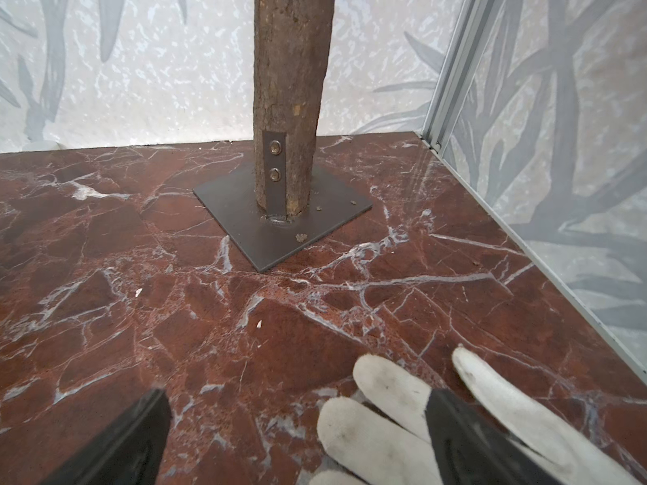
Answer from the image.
How much larger is the depth of the spot at pixel (x=159, y=211) than that of the spot at pixel (x=120, y=431), in centimeters?
=> 20.3
What's the camera's distance to the spot at pixel (x=292, y=176), in centimeters?
=> 24.8
Tell me the depth offset from the spot at pixel (x=146, y=386) to the spot at pixel (x=494, y=83). In centimeters, please.
=> 21.7
The spot at pixel (x=516, y=279) closer than the spot at pixel (x=577, y=80)?
=> yes
